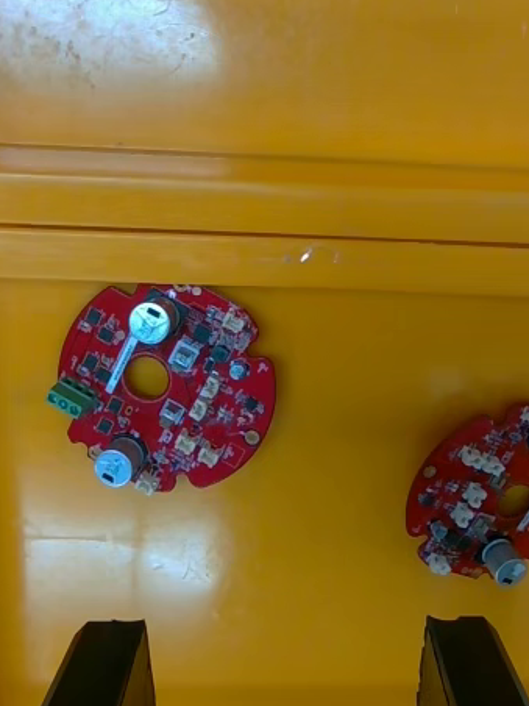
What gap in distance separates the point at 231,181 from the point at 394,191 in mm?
47

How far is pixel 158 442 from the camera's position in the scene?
0.262 metres

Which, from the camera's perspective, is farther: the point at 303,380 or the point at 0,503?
the point at 0,503

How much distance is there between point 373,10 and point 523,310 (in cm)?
13.2

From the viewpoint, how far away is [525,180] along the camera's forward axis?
0.705ft

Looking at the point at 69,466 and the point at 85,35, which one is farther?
the point at 69,466

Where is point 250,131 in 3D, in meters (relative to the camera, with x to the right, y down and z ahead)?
(-0.005, -0.084, 0.232)

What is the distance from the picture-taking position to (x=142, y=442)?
26.3 centimetres

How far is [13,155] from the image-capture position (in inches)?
8.75

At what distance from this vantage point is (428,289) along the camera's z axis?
0.187 metres

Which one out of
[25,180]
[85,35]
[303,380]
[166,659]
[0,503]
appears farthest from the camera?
[166,659]

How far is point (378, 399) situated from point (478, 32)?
0.149m

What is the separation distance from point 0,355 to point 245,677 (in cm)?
20.5

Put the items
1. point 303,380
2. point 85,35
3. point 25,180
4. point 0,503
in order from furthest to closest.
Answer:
point 0,503
point 303,380
point 85,35
point 25,180

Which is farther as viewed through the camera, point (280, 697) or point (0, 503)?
point (280, 697)

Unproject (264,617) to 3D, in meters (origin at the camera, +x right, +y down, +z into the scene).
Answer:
(0.000, 0.133, 0.308)

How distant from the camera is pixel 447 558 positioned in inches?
11.08

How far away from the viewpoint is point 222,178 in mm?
183

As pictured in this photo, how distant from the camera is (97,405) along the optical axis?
26.2cm

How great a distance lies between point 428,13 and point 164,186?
124 millimetres

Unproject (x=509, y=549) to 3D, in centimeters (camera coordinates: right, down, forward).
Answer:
(11.4, 9.1, 27.9)

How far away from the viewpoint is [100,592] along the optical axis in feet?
0.992

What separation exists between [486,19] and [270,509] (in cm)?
22.1
